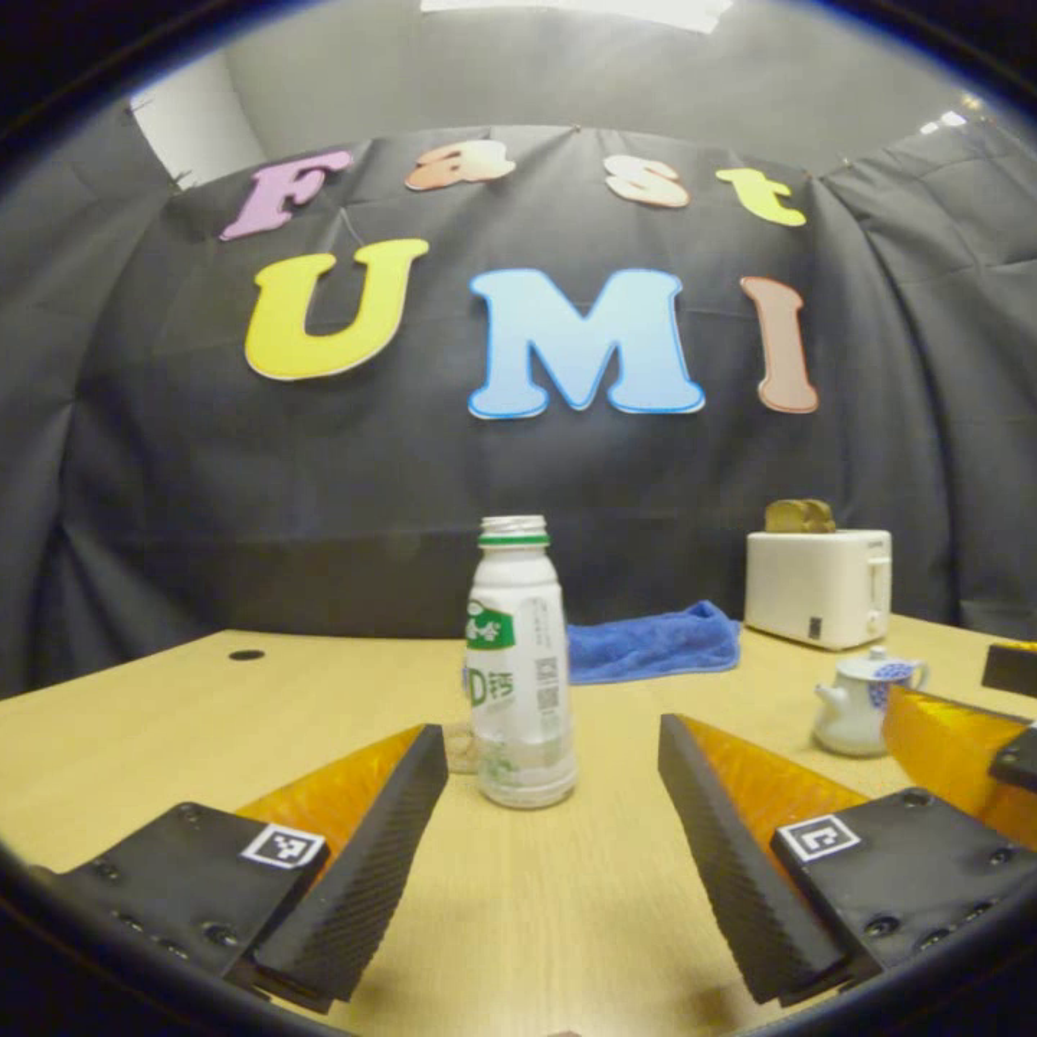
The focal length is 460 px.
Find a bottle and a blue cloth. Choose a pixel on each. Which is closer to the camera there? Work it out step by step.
Bottle: pixel (519, 715), depth ~ 23.9 cm
Blue cloth: pixel (680, 643), depth ~ 56.2 cm
Depths: 23.9 < 56.2
Answer: bottle
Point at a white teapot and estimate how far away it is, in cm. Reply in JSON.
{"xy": [853, 715], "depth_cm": 25.1}
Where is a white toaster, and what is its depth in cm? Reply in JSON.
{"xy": [820, 573], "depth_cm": 53.6}
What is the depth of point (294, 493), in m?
0.697
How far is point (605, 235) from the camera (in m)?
0.709
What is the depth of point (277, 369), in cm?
69.3
